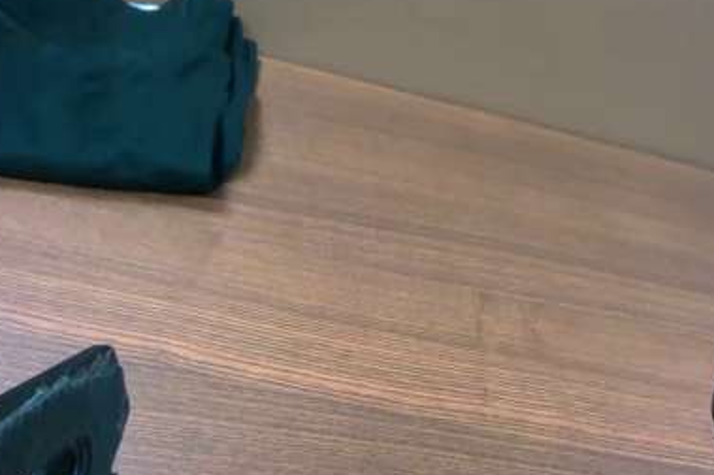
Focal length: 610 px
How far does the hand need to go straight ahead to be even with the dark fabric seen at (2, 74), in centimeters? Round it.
Along where the gripper points, the separation between its tips and the dark fabric seen at (2, 74) is 33 centimeters.

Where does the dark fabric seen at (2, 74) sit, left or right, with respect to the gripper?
To center on the dark fabric seen at (2, 74), the arm must translate left.

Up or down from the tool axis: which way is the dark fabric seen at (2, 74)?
To aim directly at the dark fabric seen at (2, 74), the end effector must shift, in its own frame, down.

